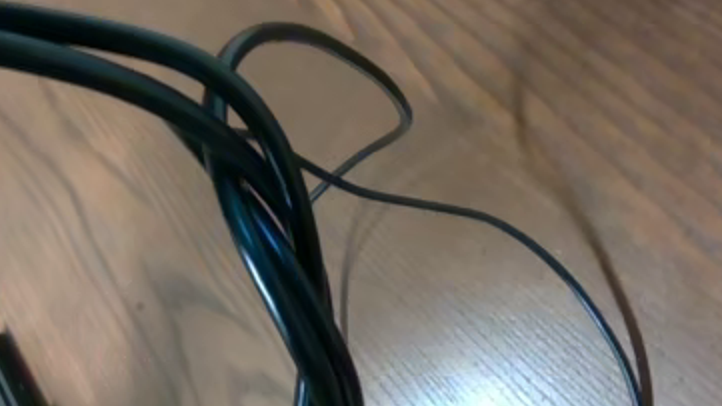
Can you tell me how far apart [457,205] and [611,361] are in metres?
0.109

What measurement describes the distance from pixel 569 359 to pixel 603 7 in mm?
170

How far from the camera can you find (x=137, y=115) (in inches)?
20.07

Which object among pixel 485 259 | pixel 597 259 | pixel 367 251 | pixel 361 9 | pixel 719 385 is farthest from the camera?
pixel 361 9

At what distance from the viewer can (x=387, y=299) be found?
0.363 metres

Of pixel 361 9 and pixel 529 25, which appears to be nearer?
pixel 529 25

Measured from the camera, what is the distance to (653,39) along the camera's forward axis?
1.024ft

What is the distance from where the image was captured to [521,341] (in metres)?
0.319

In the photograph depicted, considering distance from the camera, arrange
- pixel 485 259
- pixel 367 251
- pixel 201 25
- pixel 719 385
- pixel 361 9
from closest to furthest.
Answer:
pixel 719 385
pixel 485 259
pixel 367 251
pixel 361 9
pixel 201 25

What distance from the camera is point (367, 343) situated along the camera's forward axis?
0.364 m

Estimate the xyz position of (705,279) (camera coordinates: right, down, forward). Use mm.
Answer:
(146, 33, 282)

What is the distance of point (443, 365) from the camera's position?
0.338 m

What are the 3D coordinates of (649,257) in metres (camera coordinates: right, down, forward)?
(0.128, 0.025, 0.295)

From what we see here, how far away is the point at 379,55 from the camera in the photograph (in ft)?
1.293

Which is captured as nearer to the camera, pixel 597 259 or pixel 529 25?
pixel 597 259

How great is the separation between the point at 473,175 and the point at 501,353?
0.093 metres

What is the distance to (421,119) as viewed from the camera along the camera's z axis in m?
0.371

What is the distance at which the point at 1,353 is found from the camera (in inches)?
21.44

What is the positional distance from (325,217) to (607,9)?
186mm

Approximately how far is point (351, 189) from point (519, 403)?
0.501 feet

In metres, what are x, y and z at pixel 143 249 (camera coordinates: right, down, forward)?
(-0.166, 0.035, 0.482)

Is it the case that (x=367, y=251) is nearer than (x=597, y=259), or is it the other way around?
(x=597, y=259)

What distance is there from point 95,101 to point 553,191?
15.66 inches
